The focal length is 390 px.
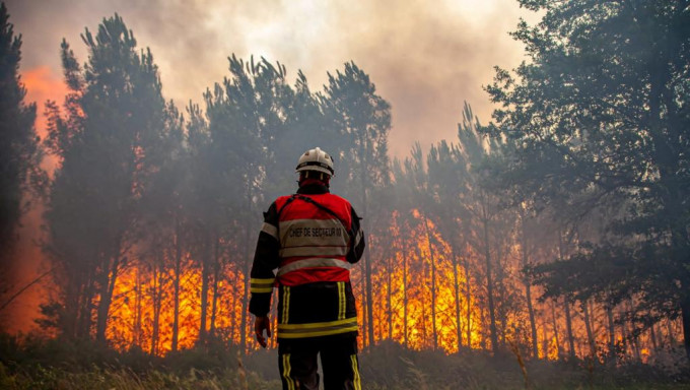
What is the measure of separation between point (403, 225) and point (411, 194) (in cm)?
225

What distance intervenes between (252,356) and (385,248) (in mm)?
11051

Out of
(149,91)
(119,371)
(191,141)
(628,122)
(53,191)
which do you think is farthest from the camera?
(191,141)

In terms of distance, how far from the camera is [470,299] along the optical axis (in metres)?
26.8

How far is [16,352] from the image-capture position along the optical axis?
11.1m

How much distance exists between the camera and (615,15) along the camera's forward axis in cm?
1350

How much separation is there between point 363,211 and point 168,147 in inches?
420

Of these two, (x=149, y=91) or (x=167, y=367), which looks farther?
(x=149, y=91)

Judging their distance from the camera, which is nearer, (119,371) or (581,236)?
(119,371)

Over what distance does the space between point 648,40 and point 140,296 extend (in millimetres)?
29635

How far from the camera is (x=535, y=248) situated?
22.0 metres

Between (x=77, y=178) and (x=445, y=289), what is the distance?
22.9 m

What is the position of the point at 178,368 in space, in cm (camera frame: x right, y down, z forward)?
(-564, 585, 1330)

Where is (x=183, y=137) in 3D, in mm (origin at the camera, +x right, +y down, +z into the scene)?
(-10280, -3641, 24984)

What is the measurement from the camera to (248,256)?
19.9 metres

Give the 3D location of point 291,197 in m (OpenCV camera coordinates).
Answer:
(-0.43, 0.02, 3.17)

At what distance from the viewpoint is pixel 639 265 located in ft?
39.4

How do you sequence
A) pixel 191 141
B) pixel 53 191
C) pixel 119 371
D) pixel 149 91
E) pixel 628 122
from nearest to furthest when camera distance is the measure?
pixel 119 371
pixel 628 122
pixel 53 191
pixel 149 91
pixel 191 141

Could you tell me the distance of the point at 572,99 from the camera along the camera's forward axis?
530 inches

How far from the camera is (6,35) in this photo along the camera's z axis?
17.4 metres

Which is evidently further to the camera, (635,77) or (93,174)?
(93,174)

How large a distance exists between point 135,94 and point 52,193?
6159 millimetres

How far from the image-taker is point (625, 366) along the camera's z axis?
13.8 meters
